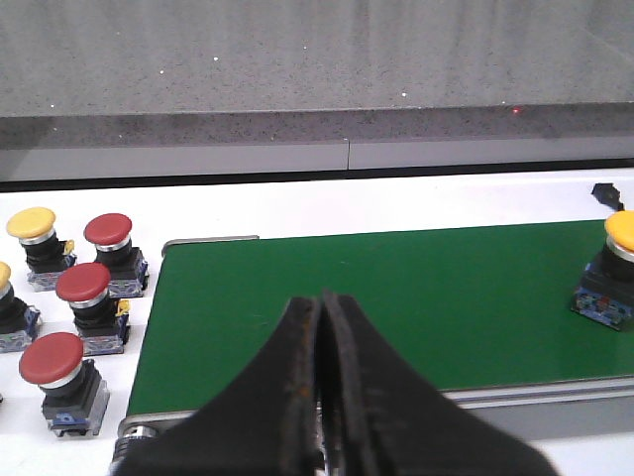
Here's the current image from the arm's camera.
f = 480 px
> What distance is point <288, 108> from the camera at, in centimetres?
53.5 cm
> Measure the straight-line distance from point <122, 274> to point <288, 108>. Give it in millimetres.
244 mm
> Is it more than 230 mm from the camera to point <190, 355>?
yes
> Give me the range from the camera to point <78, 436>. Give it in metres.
0.350 m
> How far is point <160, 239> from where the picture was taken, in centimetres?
51.1 cm
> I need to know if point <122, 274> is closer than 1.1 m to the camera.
yes
